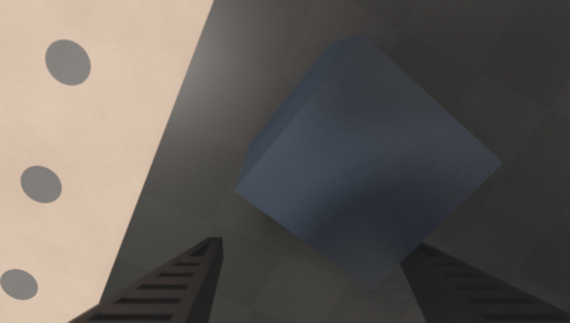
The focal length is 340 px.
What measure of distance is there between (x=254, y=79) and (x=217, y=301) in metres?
0.106

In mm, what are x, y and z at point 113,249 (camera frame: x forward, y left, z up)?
(159, 79, -41)

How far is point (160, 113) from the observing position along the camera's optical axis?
0.462ft

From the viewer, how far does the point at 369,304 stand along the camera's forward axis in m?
0.168

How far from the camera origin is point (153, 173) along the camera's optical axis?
146 mm

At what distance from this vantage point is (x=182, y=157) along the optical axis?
0.144 m

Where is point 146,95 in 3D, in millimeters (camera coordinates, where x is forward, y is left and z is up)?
(139, 56, 26)

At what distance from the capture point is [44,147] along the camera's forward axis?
14.4 centimetres

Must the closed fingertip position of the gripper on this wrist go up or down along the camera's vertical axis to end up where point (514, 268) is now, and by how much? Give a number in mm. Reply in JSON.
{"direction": "down", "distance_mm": 21}

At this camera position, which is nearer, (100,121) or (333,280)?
(100,121)

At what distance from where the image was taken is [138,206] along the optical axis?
15.1 centimetres

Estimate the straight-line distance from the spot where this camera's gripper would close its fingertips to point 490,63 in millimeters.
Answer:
100

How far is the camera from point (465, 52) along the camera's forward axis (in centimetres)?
13.4

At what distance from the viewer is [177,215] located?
0.499 ft

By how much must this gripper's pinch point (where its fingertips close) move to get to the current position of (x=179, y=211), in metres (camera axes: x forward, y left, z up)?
(0.033, 0.055, 0.008)

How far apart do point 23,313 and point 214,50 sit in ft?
0.520

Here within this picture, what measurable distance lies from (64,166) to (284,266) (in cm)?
10.6

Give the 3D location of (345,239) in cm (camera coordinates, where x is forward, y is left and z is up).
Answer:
(9.9, -1.7, -2.2)

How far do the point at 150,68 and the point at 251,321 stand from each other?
126 mm

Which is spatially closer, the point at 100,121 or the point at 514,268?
the point at 100,121

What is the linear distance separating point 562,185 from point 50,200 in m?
0.225

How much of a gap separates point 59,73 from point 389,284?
0.170 m

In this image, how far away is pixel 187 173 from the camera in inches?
5.77

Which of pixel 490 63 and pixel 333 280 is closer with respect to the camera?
pixel 490 63

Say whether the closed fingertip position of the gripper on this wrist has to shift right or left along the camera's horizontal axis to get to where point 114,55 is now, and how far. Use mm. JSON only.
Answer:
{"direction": "left", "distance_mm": 75}
